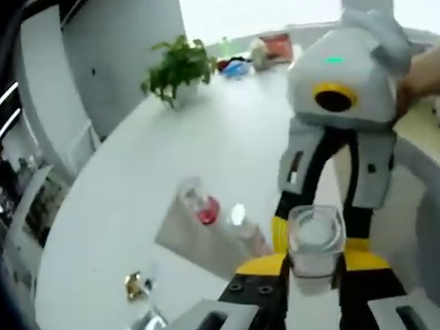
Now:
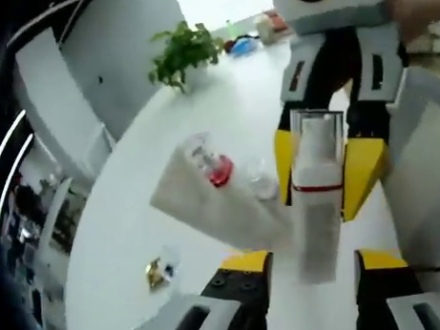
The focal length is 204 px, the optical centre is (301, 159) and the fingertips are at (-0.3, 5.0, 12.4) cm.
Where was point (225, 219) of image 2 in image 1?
[211, 253]
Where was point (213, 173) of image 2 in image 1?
[202, 213]
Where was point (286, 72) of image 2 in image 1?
[284, 158]
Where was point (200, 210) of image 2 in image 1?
[192, 246]
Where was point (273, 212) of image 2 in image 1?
[250, 248]
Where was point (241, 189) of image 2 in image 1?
[226, 229]
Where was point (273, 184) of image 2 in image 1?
[253, 228]
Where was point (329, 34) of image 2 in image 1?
[329, 129]
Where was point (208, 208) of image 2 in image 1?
[197, 244]
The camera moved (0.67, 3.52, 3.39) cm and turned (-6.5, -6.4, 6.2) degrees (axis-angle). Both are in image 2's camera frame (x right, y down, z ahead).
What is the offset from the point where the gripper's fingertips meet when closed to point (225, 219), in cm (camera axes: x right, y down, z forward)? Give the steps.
Same point in image 1: (211, 253)
Lens distortion: too large to triangulate
Depth: about 19.5 cm
Right of the camera: about -7.9 cm
Down from the camera: about 6.3 cm
Offset = (right, down, depth) - fingertips = (-7.9, 6.3, 19.5) - (-0.3, 5.0, 12.4) = (-7.6, 1.3, 7.1) cm
If I closed now, would that point be between the fingertips? no
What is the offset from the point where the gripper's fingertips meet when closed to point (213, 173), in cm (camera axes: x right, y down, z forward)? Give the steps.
Same point in image 1: (202, 213)
Lens distortion: too large to triangulate
Depth: about 20.3 cm
Right of the camera: about -9.4 cm
Down from the camera: about 1.4 cm
Offset = (right, down, depth) - fingertips = (-9.4, 1.4, 20.3) - (-0.3, 5.0, 12.4) = (-9.1, -3.6, 7.9) cm
If I closed now, would that point be between the fingertips? no
